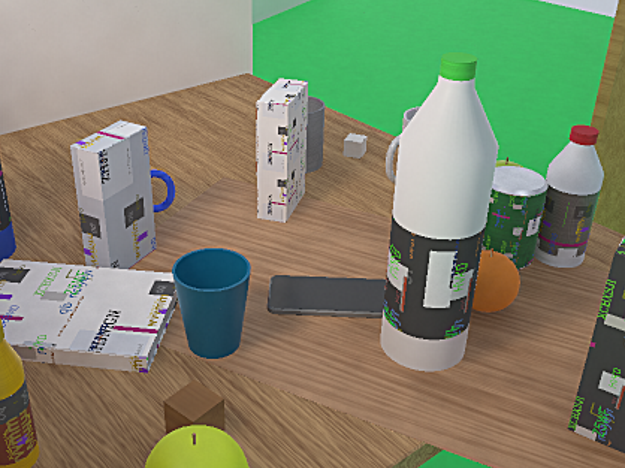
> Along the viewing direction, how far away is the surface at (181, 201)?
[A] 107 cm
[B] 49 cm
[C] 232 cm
A
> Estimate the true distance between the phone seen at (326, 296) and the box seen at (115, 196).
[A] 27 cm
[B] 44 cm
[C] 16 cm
A
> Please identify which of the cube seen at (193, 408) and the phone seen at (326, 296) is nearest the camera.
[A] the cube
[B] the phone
A
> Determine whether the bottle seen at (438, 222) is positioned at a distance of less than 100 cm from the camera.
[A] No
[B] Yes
B
